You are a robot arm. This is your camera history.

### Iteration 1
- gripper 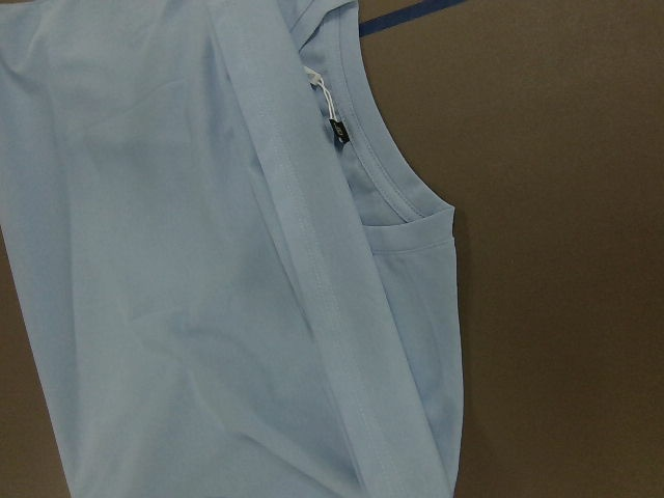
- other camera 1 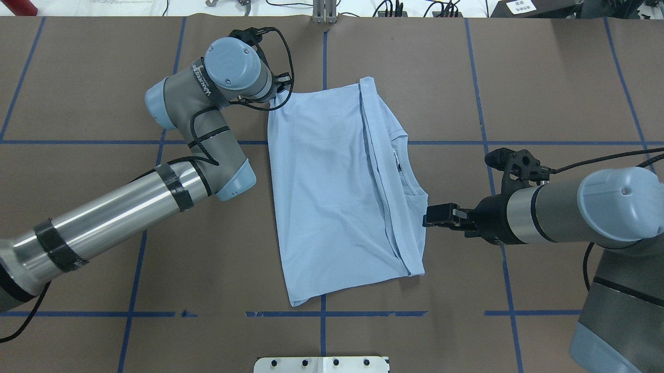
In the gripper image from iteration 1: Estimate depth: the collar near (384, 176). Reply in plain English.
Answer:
Seen from the camera, the collar near (384, 176) lies at a depth of 309 millimeters.
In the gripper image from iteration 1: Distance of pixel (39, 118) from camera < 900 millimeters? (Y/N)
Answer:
Y.

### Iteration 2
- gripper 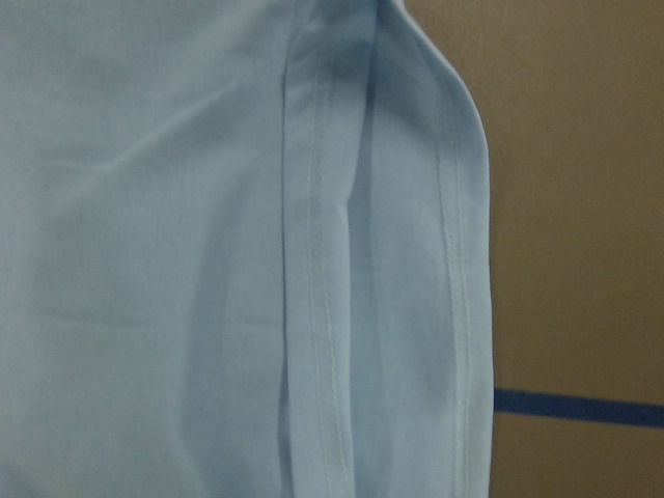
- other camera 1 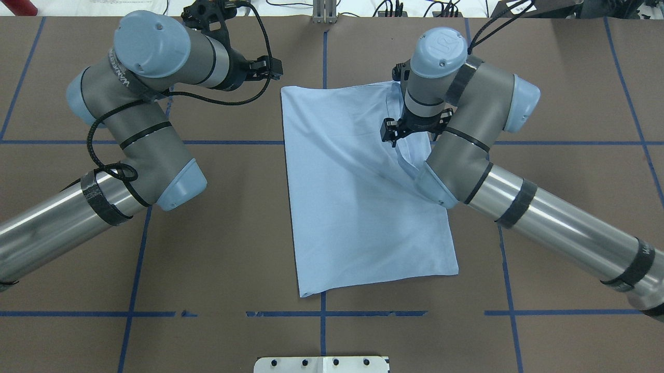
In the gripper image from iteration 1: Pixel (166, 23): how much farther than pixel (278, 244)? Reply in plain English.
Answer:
Relative to the camera, pixel (166, 23) is deeper than pixel (278, 244) by 63 millimeters.
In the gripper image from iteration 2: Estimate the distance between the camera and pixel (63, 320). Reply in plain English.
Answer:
The photo places pixel (63, 320) at a depth of 184 millimeters.
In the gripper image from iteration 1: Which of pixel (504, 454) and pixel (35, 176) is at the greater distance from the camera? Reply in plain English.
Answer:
Of pixel (504, 454) and pixel (35, 176), the one sitting further away is pixel (35, 176).
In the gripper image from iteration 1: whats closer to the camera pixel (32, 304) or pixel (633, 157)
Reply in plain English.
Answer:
Of pixel (32, 304) and pixel (633, 157), the one in front from the camera's view is pixel (633, 157).
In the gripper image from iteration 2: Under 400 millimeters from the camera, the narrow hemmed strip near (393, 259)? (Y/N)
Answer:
Y.
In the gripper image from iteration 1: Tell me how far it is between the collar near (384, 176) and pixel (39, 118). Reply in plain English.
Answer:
Straight-line distance, the collar near (384, 176) to pixel (39, 118): 332 millimeters.
